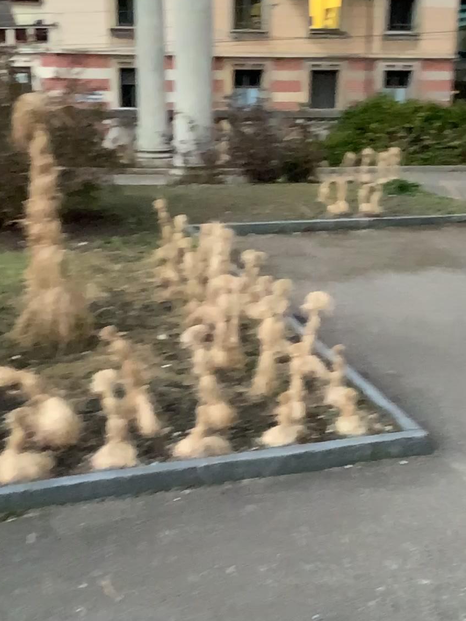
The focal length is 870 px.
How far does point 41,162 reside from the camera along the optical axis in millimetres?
4539

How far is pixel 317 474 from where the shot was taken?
3.42 m

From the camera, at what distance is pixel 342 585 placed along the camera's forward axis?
266 centimetres

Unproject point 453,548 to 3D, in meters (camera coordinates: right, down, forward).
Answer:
(0.72, 0.78, 2.83)

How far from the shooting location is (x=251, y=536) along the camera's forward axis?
297cm

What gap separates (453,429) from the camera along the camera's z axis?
3782mm

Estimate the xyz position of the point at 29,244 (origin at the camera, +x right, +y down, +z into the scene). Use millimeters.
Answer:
(-1069, -347, 4625)

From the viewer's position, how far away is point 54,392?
11.4ft

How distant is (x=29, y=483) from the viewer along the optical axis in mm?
3321

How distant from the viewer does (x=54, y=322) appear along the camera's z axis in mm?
4654

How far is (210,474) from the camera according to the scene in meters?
3.39
